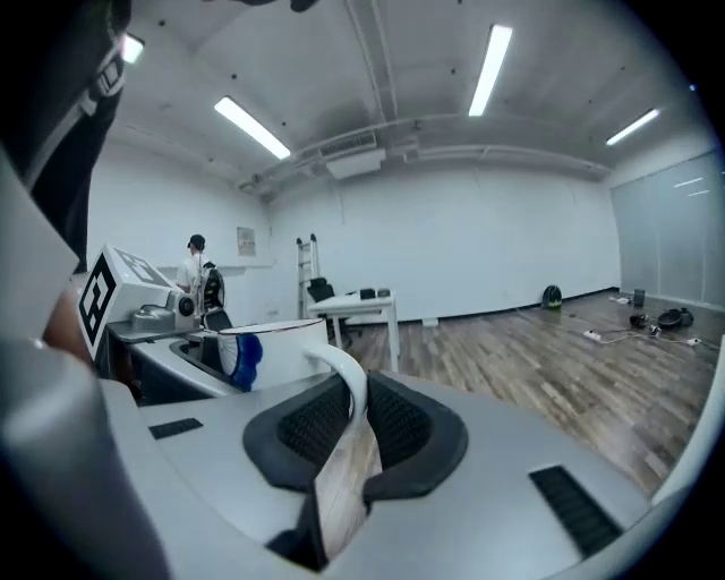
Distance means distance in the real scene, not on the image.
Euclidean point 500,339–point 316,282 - 112.4 in
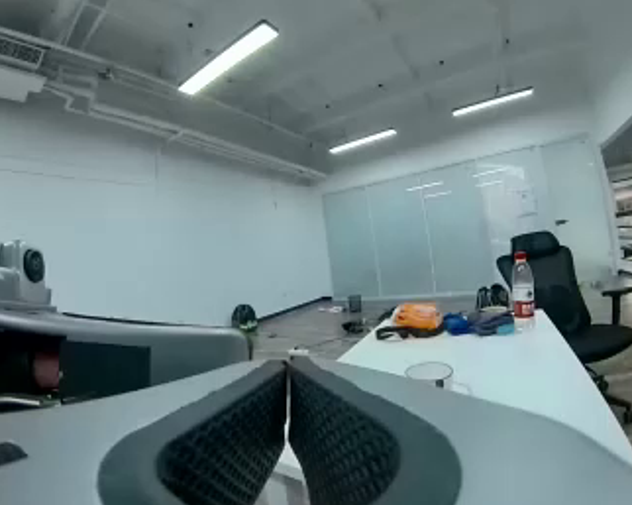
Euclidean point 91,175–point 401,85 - 191.7 in
